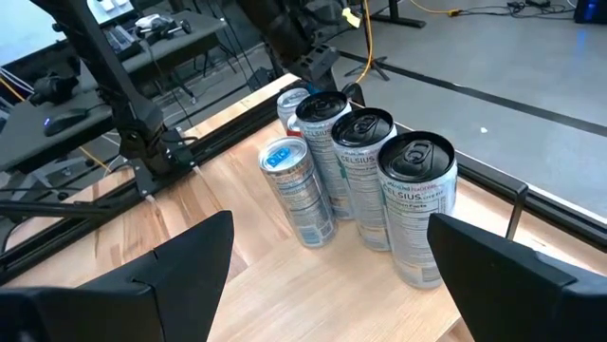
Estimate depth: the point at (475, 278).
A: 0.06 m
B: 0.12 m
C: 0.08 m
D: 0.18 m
C
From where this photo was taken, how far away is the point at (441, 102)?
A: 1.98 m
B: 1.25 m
A
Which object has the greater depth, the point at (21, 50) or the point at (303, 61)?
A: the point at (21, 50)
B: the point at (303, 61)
A
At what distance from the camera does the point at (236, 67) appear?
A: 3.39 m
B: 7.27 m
A
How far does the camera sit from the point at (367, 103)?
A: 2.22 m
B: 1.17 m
A
